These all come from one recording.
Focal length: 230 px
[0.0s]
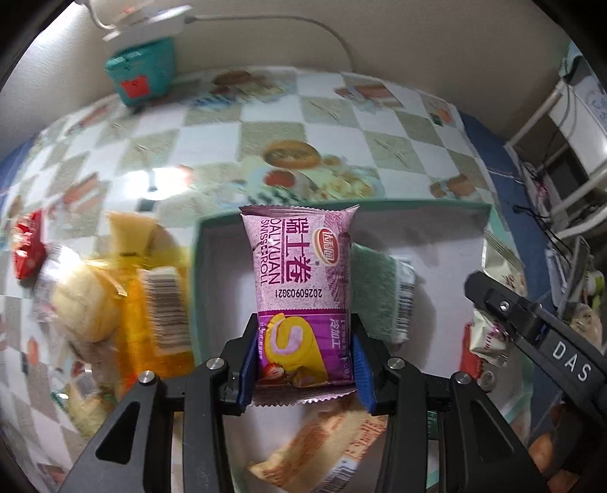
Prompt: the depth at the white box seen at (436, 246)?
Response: 19.3 cm.

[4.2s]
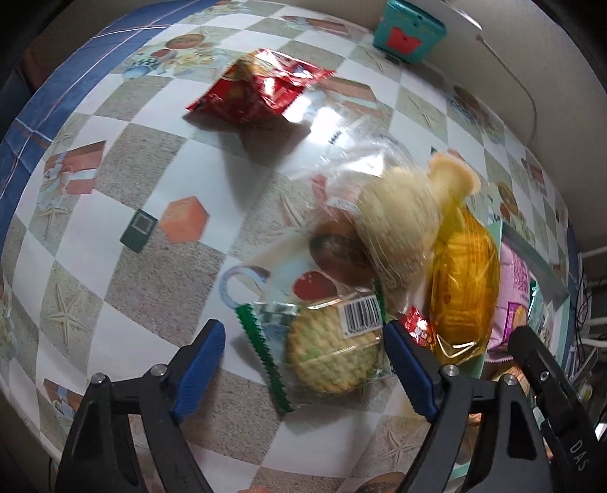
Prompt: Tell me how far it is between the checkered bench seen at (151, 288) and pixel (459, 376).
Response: 15.7 cm.

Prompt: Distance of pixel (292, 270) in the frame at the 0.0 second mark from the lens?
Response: 9.8 cm.

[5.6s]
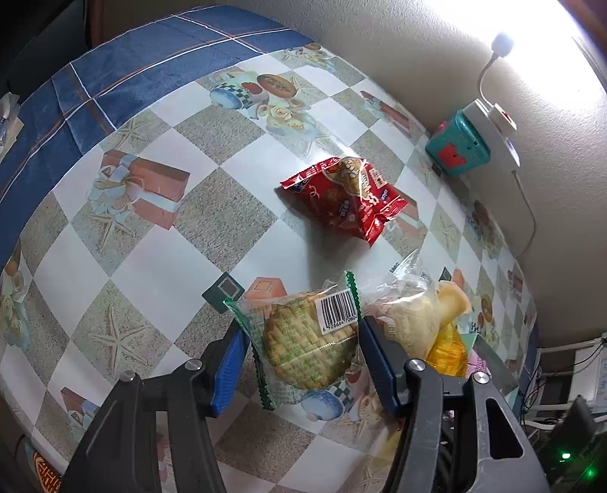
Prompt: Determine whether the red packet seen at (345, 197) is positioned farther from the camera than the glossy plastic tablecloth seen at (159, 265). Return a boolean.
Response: True

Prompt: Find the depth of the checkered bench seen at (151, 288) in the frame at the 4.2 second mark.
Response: 11.5 cm.

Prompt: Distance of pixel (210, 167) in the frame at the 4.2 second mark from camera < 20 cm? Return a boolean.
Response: True

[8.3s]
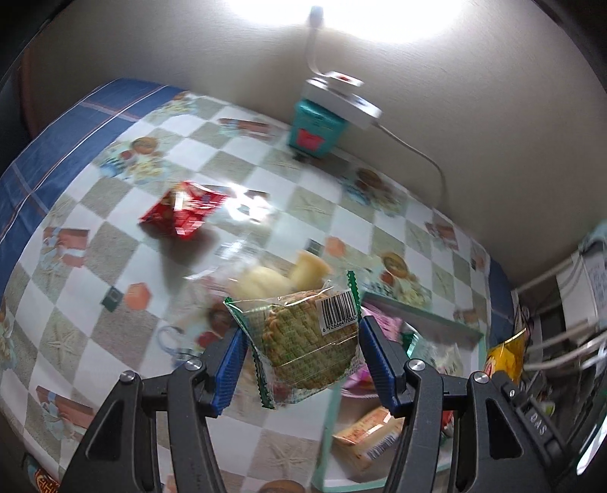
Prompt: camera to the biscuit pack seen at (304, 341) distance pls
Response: 10.6 cm.

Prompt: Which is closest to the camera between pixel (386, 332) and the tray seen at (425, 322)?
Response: Pixel (386, 332).

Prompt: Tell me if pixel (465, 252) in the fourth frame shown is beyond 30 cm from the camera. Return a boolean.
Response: True

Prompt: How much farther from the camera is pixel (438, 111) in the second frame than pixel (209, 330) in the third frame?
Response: 5.0 cm.

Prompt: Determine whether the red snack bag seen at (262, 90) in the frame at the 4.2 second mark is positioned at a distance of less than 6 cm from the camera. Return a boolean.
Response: False

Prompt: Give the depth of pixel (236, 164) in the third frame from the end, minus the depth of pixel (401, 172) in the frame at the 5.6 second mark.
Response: -12.0 cm.

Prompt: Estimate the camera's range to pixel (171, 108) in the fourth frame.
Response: 31.9 cm.

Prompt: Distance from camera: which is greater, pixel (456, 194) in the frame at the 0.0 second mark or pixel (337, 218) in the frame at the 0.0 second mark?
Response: Pixel (456, 194) in the frame at the 0.0 second mark.

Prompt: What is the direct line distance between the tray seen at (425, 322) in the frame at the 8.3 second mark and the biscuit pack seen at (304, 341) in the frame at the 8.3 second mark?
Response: 26.5 cm.

